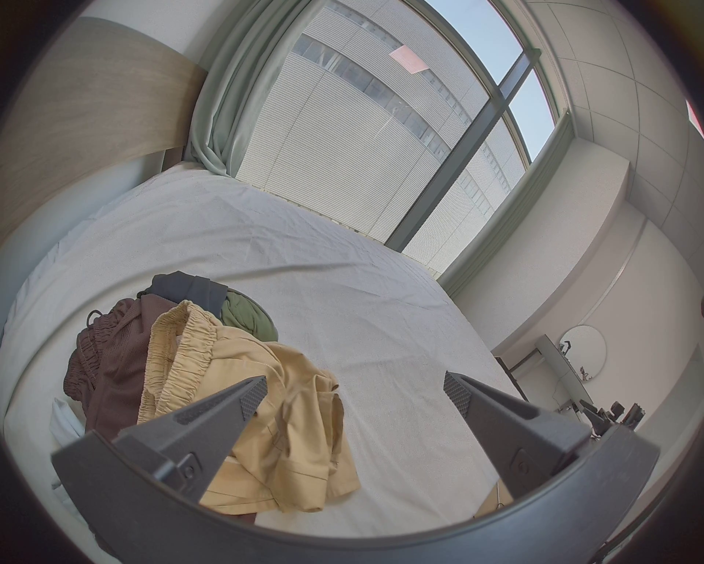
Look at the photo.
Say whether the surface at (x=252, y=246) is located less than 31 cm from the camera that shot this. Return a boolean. false
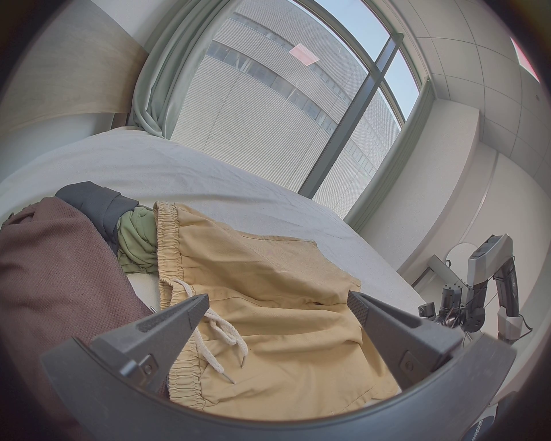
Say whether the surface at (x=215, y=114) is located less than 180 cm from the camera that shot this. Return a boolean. true
